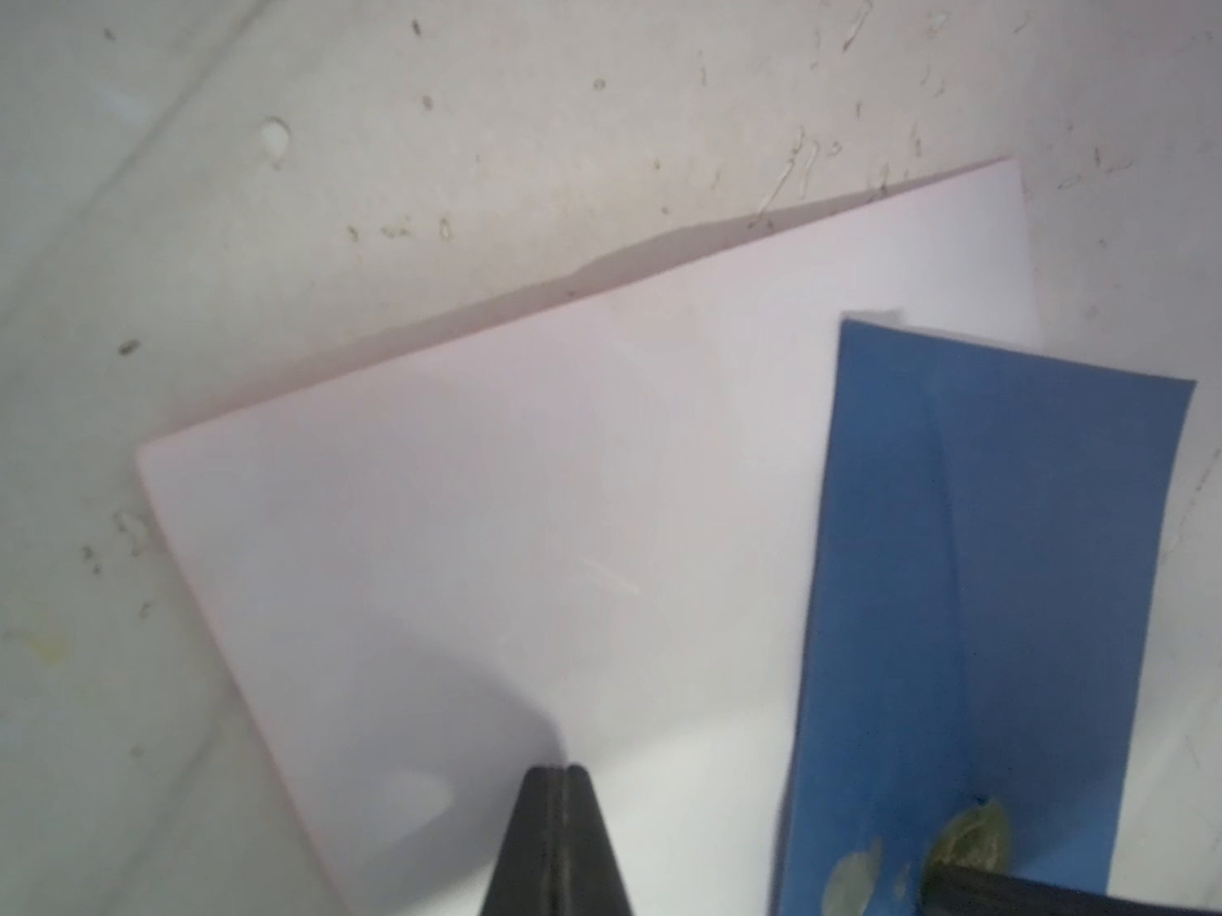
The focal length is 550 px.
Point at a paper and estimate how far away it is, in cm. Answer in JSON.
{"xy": [494, 542], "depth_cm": 9.0}
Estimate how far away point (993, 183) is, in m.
0.115
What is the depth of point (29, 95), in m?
0.069
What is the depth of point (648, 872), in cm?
10.6
